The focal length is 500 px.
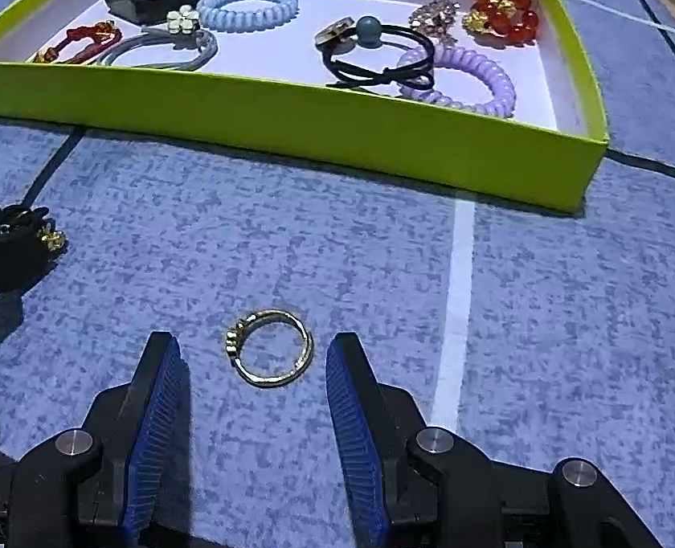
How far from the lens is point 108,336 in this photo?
0.13m

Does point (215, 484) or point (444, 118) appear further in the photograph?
point (444, 118)

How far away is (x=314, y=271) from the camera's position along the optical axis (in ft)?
0.48

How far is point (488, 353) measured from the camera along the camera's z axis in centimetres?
13.5

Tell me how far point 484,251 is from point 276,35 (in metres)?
0.15

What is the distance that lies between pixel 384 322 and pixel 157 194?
0.288 ft

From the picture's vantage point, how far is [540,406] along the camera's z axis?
0.13 m

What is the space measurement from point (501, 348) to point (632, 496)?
6.1cm

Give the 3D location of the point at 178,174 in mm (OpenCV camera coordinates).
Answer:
(-56, -35, 166)

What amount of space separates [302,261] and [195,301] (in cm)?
3.4

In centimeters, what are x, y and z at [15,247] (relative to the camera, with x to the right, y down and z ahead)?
(-9.6, -0.6, 12.6)

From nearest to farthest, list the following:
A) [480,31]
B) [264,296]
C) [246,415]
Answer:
[246,415] < [264,296] < [480,31]

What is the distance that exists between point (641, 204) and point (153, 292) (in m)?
0.18

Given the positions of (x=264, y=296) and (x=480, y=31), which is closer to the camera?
(x=264, y=296)

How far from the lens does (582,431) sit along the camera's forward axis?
12.1 centimetres

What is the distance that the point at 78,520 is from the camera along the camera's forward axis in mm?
61

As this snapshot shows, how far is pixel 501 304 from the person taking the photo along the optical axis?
14.4cm

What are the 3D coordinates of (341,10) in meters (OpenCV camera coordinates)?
(0.007, -0.140, 0.241)

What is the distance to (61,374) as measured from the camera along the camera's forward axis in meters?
0.12

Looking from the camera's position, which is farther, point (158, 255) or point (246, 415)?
point (158, 255)

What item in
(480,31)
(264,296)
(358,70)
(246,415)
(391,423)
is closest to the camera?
(391,423)

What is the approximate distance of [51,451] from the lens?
6.9 cm

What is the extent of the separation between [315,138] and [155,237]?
62 millimetres
